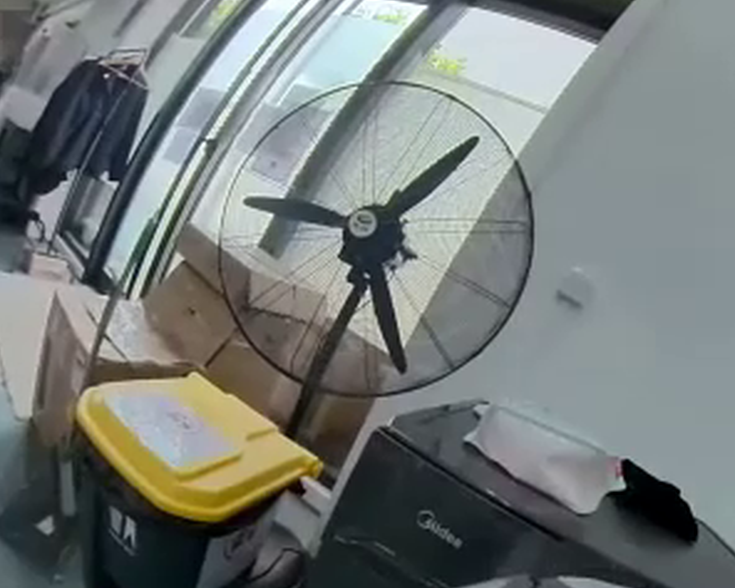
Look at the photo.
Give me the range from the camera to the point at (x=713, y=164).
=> About 863 mm.
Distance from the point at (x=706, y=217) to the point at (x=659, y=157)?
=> About 248 mm.
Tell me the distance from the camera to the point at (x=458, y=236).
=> About 1042 mm.
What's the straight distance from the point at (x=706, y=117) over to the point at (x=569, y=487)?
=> About 1342 mm.
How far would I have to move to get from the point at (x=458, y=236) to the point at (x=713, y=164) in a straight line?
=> About 857 mm.
